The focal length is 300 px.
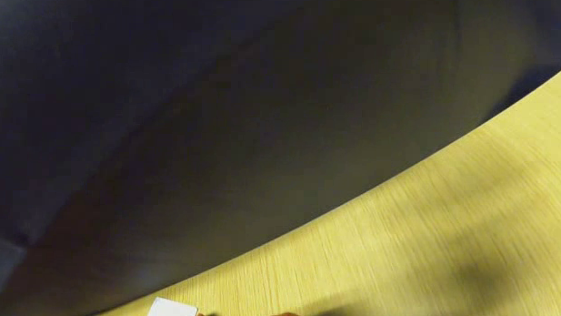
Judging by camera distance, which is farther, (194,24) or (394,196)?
(394,196)

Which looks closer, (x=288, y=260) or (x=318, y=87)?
(x=318, y=87)

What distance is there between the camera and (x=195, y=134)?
0.517 feet

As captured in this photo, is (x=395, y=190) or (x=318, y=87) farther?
(x=395, y=190)

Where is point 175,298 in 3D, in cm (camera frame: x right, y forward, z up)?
(-12.9, 30.6, -19.7)

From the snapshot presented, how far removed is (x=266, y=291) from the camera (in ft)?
0.84

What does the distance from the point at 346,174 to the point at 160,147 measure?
155mm

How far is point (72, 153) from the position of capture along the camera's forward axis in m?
0.13

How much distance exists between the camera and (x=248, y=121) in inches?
6.53

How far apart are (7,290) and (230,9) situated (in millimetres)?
395

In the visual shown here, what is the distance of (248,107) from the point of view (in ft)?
0.52

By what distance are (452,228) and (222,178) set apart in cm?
19.2

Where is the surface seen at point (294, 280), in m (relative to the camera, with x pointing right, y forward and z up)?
(0.016, 0.253, -0.130)

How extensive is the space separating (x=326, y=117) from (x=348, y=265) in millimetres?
147

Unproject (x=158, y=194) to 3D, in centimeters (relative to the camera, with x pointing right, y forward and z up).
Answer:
(-8.2, 18.3, -2.6)

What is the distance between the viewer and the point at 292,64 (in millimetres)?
147

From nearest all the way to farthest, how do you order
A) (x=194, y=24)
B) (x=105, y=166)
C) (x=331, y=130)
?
(x=194, y=24) → (x=105, y=166) → (x=331, y=130)

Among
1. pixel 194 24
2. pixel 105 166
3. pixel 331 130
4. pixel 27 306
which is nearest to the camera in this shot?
pixel 194 24

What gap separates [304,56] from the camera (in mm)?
145

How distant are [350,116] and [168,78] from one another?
118 millimetres

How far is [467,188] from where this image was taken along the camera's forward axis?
0.22 m

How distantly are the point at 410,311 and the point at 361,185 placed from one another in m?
0.14

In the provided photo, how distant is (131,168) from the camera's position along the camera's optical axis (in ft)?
0.52
